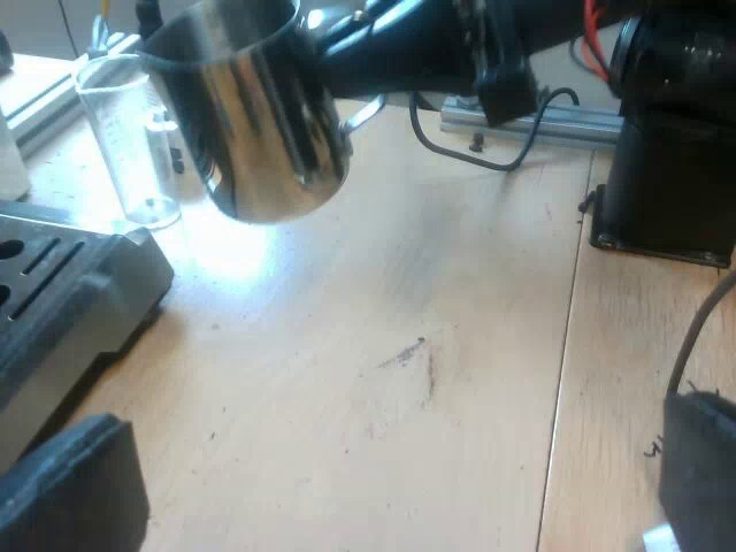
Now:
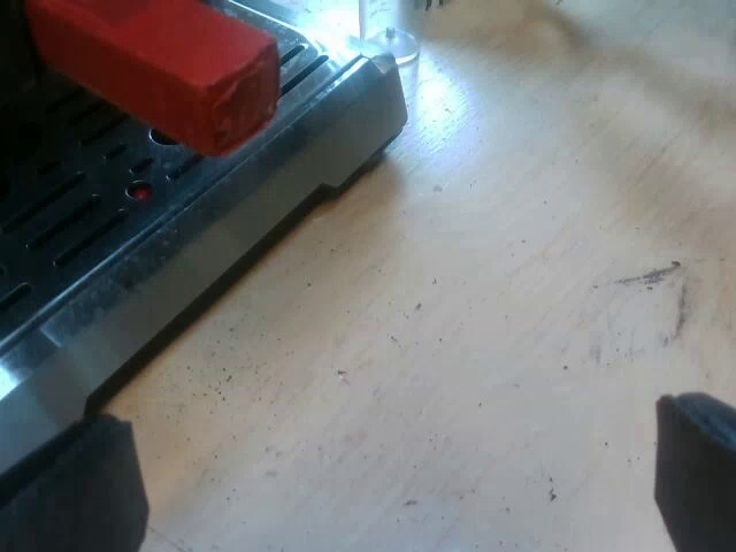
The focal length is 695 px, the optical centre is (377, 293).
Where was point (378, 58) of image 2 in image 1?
[132, 232]
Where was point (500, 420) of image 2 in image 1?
[298, 514]
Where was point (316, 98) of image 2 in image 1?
[78, 281]
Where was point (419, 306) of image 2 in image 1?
[213, 436]
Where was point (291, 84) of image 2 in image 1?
[52, 275]
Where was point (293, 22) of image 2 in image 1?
[49, 218]
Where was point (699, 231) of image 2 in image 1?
[435, 308]
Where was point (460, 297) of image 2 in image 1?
[248, 417]
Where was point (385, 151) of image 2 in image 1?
[160, 306]
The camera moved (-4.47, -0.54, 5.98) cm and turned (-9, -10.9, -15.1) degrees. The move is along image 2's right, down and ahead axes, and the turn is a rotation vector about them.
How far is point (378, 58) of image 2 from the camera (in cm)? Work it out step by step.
In image 1: (132, 232)
Lens distortion: small
Corrected for the turn = (132, 232) rotated by (9, 10.9, 15.1) degrees = (304, 81)
Shift in x = 304 - 378 = -74 px
Pixels from centre = 304 - 377 = -73 px
Depth = (focal length * move right - pixels from centre * move ahead) / shift = (695 * (-4.47) - (-73) * 5.98) / (-74) = (-3106.65 - (-436.54)) / (-74) = -2670.11 / (-74) = 36.1 cm
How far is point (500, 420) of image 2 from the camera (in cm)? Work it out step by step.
In image 1: (298, 514)
Lens distortion: small
Corrected for the turn = (298, 514) rotated by (9, 10.9, 15.1) degrees = (391, 388)
Shift in x = 391 - 500 = -109 px
Pixels from centre = 391 - 377 = 14 px
Depth = (focal length * move right - pixels from centre * move ahead) / shift = (695 * (-4.47) - 14 * 5.98) / (-109) = (-3106.65 - 83.72) / (-109) = -3190.37 / (-109) = 29.3 cm
